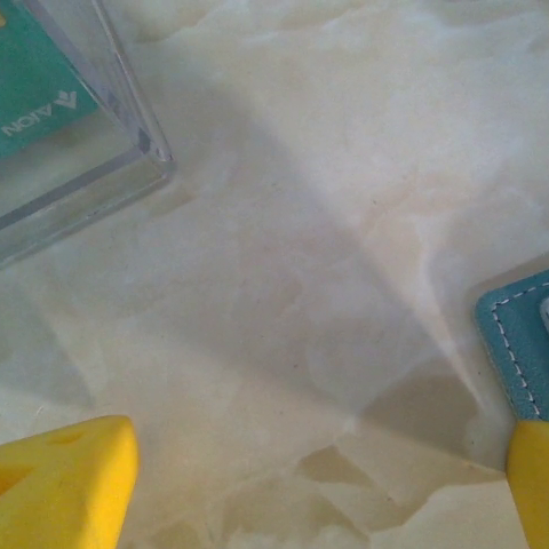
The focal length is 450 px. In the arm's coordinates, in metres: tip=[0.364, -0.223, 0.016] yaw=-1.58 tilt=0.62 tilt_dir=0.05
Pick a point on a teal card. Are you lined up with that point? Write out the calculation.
Teal card: pixel (22, 92)
Going straight down, the gripper lands at: (322, 439)
Gap right in the image: about -0.063 m
Gap up in the image: about 0.072 m
Image right, in the arm's axes = (cos(yaw), sin(yaw)) = (cos(-1.58), sin(-1.58)) = (-0.009, -1.000)
Image up, in the arm's axes = (-sin(yaw), cos(yaw)) = (1.000, -0.009)
Move = gap right * image right + gap up * image up = -0.063 * (-0.009, -1.000) + 0.072 * (1.000, -0.009) = (0.073, 0.062) m
Target = tip + move = (0.364, -0.223) + (0.073, 0.062) = (0.437, -0.161) m
Distance to move = sqrt(0.073^2 + 0.062^2) = 0.096 m
Lined up (within 0.02 m)? 0.096 >= 0.02, so no
